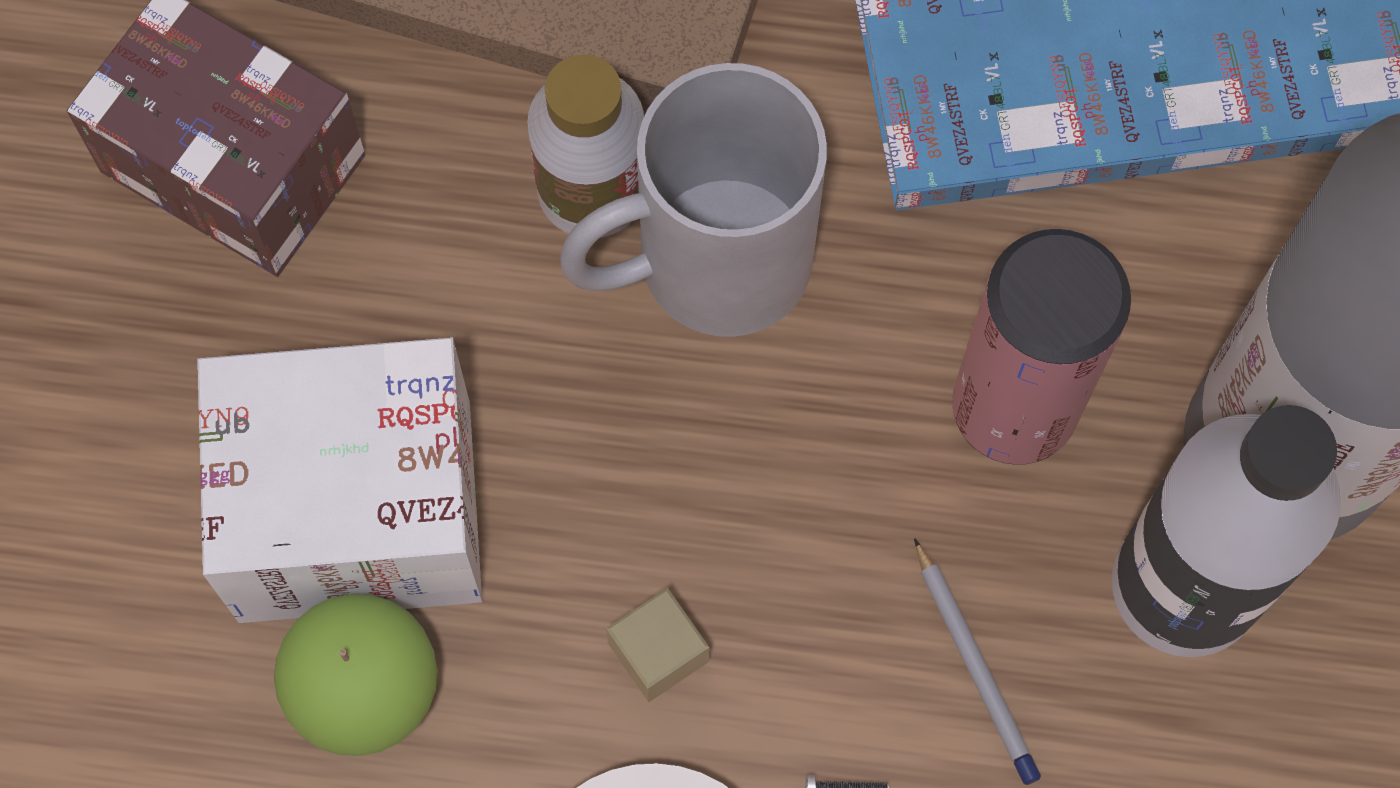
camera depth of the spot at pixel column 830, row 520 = 101.4 centimetres
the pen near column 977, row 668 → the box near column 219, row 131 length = 37.5 centimetres
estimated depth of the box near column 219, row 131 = 99.9 centimetres
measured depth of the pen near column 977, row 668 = 98.6 centimetres
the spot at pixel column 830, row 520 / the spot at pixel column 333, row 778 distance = 22.6 centimetres
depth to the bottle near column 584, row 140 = 97.8 centimetres
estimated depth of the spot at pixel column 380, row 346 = 95.2 centimetres
